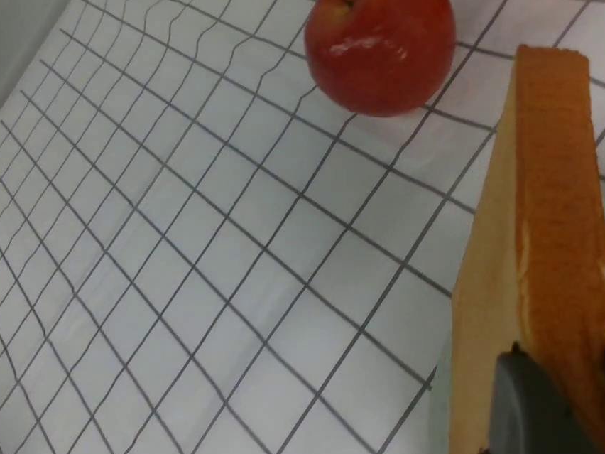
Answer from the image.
Between the surface at (540,212) and the surface at (312,275), the object deeper in the scene is the surface at (312,275).
From where the picture was taken, the surface at (138,293) is about 471 mm away.
The photo places the surface at (85,57) at a depth of 699 mm.
